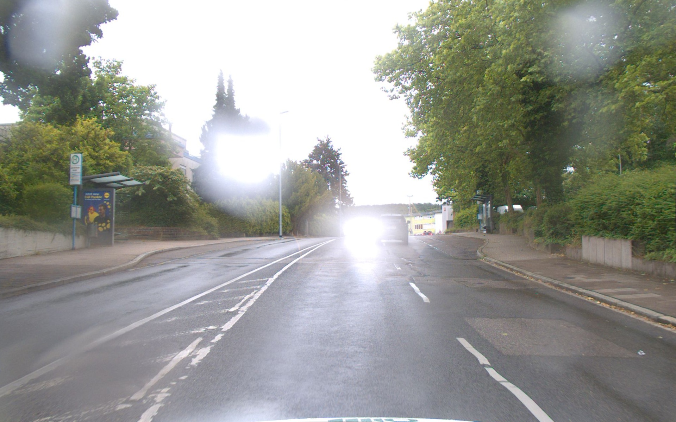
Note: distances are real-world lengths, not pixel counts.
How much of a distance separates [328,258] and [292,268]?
3.65 meters

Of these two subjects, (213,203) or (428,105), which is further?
(213,203)

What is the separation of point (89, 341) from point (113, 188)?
22.2 metres

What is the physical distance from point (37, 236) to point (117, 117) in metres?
18.0

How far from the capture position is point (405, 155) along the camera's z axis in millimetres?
39808

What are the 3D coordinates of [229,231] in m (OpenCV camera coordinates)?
(-8.91, 1.78, 44.19)

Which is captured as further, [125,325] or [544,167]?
[544,167]

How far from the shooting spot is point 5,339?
703 centimetres

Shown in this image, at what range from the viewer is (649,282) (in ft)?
38.5

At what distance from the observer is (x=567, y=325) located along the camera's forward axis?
26.5 ft

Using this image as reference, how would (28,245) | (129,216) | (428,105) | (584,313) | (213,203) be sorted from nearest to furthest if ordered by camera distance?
(584,313)
(28,245)
(428,105)
(129,216)
(213,203)

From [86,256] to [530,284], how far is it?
47.5 feet

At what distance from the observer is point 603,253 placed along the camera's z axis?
15.7 meters

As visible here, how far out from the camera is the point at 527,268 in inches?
619

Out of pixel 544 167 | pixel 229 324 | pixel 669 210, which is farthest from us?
pixel 544 167

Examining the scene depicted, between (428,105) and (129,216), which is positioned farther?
(129,216)

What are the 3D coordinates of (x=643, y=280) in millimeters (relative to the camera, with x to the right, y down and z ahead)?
(6392, 1473, 12132)

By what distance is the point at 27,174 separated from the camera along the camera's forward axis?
24162 mm

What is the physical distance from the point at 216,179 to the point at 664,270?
37.4 meters

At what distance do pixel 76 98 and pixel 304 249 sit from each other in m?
11.4

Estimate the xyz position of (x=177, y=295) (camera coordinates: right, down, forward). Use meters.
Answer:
(-3.20, 1.61, 10.94)

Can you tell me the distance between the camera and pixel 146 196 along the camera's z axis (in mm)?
35183

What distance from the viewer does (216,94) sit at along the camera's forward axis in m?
50.3
